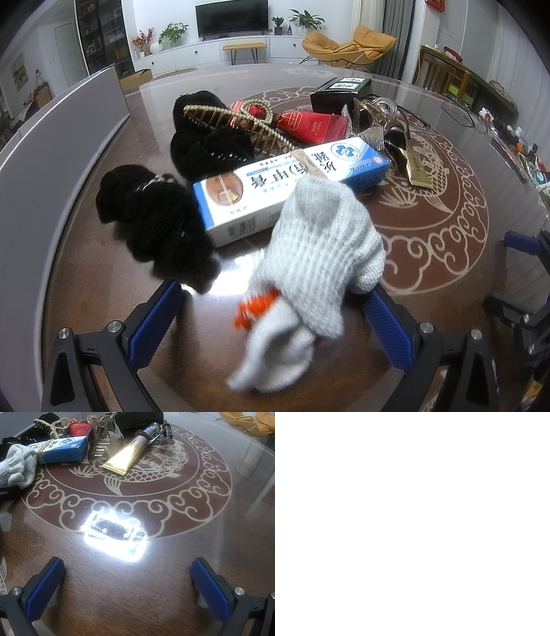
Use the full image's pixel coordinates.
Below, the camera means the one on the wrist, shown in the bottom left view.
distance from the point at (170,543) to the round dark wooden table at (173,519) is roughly 27 mm
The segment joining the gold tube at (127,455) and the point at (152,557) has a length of 135 mm.
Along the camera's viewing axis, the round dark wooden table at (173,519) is 145 mm out.
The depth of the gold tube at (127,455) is 184 mm.
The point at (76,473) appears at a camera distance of 176 mm.
